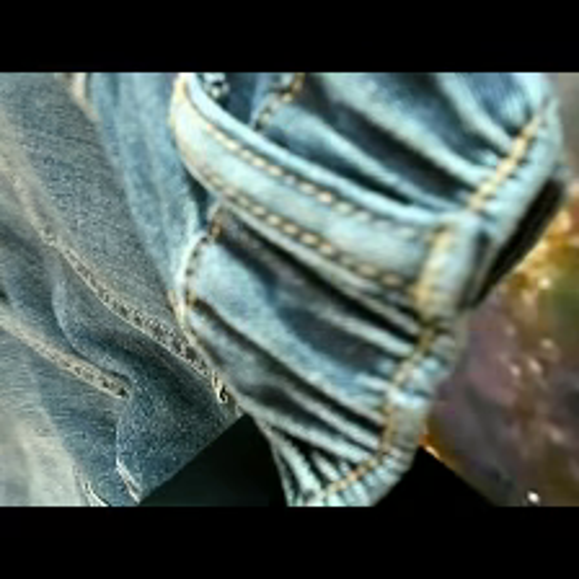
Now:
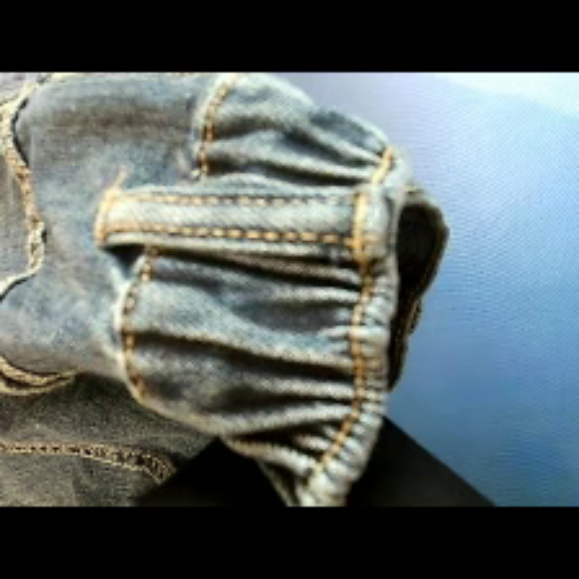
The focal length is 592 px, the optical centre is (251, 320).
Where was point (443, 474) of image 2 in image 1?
on the gripper
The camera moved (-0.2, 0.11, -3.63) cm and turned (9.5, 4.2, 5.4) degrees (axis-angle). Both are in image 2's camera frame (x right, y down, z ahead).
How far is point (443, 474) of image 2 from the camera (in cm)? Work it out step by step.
Match in image 1: it moves with the camera, so can't triangulate
Estimated depth ≈ 10.8 cm
